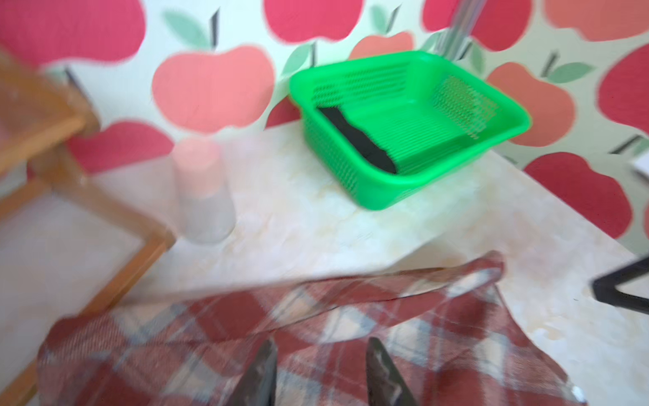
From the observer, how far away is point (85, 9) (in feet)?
0.965

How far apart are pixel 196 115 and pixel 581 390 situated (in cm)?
58.3

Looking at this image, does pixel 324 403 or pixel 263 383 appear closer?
pixel 263 383

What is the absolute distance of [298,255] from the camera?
35.2 centimetres

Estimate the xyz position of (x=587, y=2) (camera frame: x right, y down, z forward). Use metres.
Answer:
(0.435, -0.311, 0.453)

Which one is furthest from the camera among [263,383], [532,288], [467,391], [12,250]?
[532,288]

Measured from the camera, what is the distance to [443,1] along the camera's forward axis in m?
0.568

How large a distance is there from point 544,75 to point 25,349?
81.5 centimetres

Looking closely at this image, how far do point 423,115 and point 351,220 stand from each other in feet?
1.087

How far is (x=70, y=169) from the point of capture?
0.947 ft

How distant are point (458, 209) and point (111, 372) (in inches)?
18.00

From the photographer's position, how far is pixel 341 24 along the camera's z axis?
47.6 cm

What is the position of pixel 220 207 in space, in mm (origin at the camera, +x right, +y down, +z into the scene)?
(-115, 4, 310)

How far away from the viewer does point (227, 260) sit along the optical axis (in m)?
0.333

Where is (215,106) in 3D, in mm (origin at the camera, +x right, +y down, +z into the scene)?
(-176, -146, 444)

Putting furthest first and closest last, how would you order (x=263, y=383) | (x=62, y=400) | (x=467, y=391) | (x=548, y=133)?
(x=548, y=133) > (x=467, y=391) > (x=62, y=400) > (x=263, y=383)

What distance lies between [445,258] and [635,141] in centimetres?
39.1

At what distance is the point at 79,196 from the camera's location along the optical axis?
321 millimetres

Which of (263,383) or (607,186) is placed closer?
(263,383)

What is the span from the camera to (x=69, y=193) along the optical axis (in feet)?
1.075

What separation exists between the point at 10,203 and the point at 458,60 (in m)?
0.821

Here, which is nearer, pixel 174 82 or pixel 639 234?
pixel 174 82

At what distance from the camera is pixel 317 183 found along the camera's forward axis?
1.422 feet
